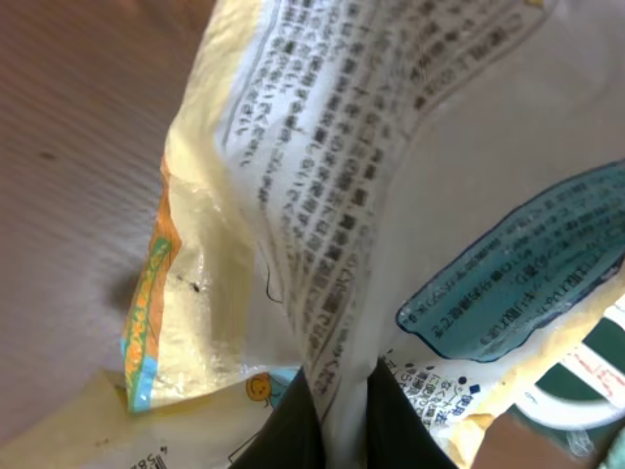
Given 90mm, is the point at (86, 229) nearer the camera than that?
No
How far is the point at (353, 414) from me, looking through this camera? No need to be exact.
77mm
Determine whether the point at (37, 403) is positioned farther from the camera than the point at (306, 397).
Yes
how far away is the point at (117, 274) from the point at (37, 403)
No need to be exact.
66mm
In three-dimensional space, how far apart are the point at (125, 214) and the point at (65, 170)? No need to be exact.
24mm
Give the depth of the point at (117, 274) relative to the camera. No need to be exact.
160mm
Is the camera more than 200mm away from the point at (65, 170)?
No
